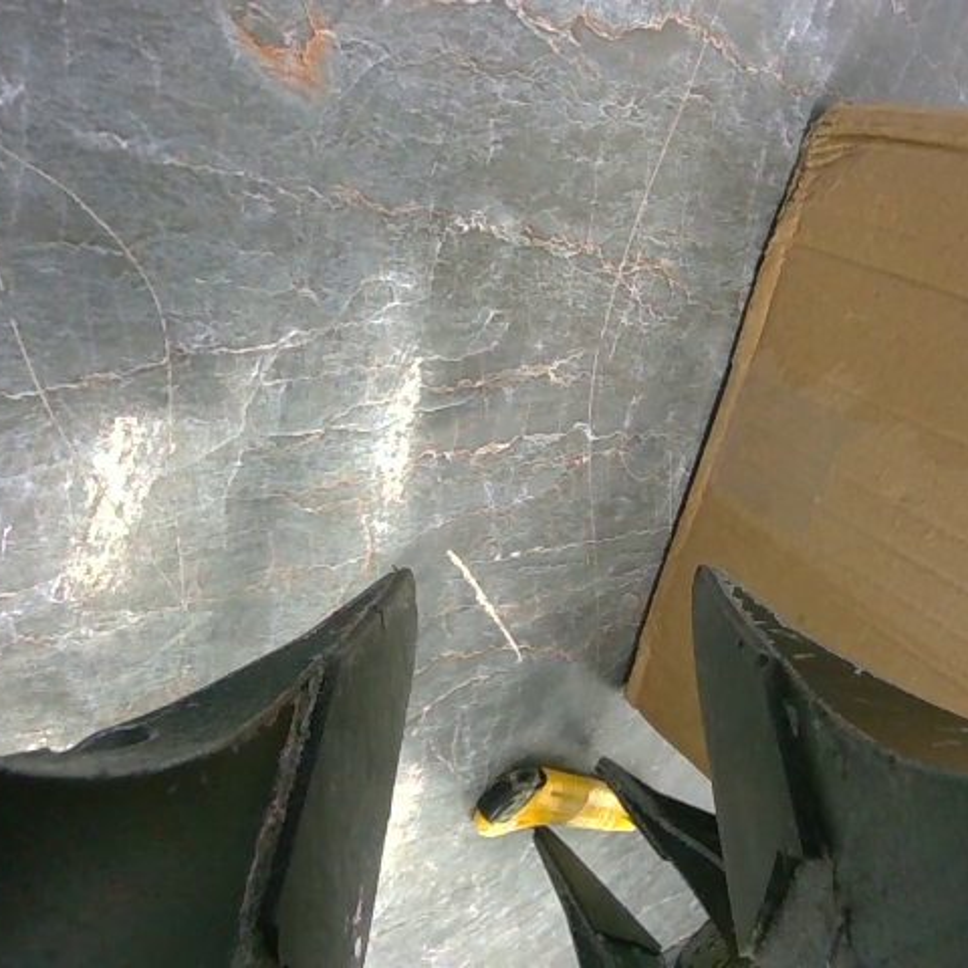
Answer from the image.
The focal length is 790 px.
How much more must the gripper move forward for its fingers to be level with the box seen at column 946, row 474?
6.3 centimeters
How far is the box displaced sideways from the gripper fingers?
right: 11.1 centimeters
